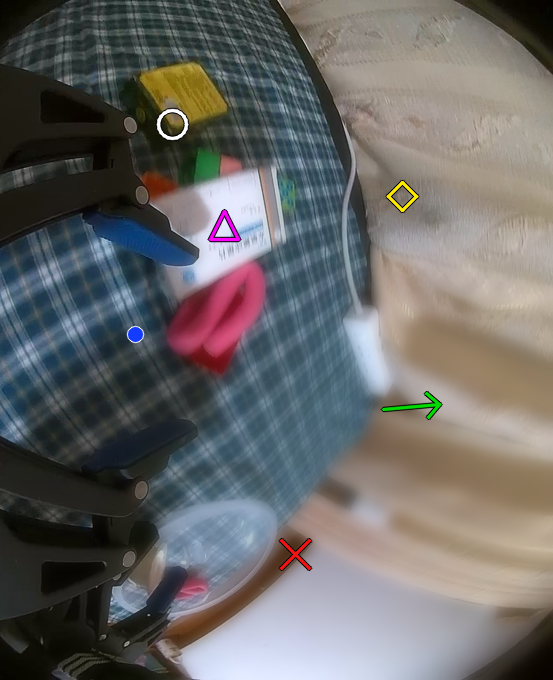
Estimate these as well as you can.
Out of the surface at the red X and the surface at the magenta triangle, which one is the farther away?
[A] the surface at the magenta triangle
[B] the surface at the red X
B
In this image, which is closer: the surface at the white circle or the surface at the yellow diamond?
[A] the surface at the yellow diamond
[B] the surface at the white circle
B
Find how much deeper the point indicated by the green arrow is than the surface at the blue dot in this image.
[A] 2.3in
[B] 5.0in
B
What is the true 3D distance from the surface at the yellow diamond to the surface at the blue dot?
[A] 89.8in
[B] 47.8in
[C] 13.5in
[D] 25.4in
C
